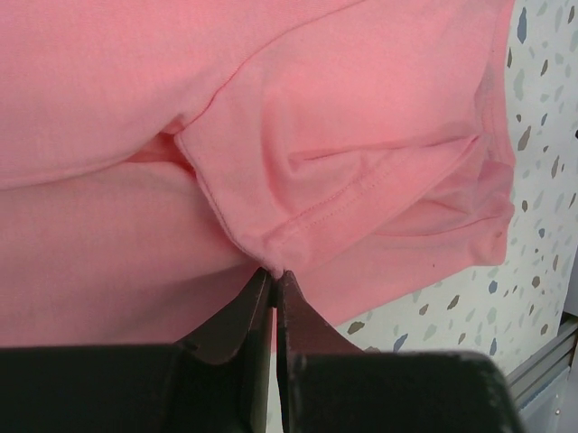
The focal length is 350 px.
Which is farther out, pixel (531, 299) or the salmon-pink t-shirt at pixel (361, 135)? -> Pixel (531, 299).
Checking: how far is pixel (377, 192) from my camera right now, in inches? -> 6.9 inches.
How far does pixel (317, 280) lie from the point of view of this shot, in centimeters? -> 17.8 centimeters.
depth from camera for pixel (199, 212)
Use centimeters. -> 13.6 centimeters.
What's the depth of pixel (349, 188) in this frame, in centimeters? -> 16.8 centimeters.
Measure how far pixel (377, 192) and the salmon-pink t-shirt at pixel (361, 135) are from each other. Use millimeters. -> 29 millimeters.
